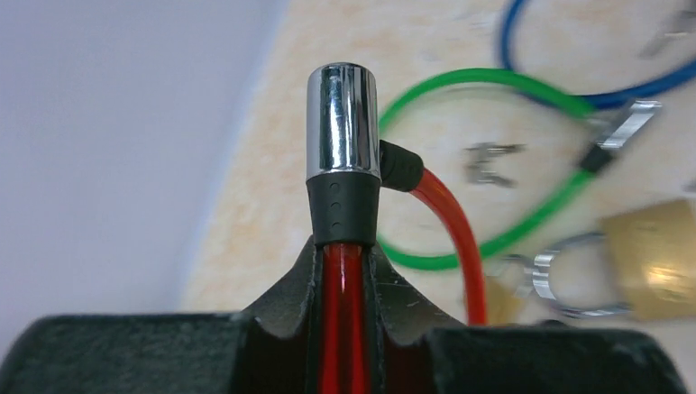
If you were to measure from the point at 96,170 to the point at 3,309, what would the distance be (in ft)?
0.67

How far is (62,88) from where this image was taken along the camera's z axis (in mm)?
498

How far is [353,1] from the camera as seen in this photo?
21.44 inches

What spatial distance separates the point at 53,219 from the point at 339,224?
1.812 ft

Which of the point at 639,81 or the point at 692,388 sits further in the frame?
the point at 639,81

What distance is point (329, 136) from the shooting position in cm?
11.7

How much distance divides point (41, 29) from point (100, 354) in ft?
2.01

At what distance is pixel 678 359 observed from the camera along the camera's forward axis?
22.4 cm

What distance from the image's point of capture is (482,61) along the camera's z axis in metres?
0.37

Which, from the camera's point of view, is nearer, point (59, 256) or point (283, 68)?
point (59, 256)

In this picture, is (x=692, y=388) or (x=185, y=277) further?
(x=185, y=277)

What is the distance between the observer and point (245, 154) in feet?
2.01

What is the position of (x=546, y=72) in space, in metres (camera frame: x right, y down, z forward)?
(0.168, -0.105, 0.327)

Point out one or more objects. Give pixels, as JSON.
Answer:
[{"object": "red cable lock", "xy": [343, 142]}]

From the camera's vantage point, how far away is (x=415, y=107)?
41.1 centimetres

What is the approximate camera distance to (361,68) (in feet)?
0.41

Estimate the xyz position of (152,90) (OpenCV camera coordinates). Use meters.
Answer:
(-0.289, -0.157, 0.571)

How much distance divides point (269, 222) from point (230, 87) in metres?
0.27
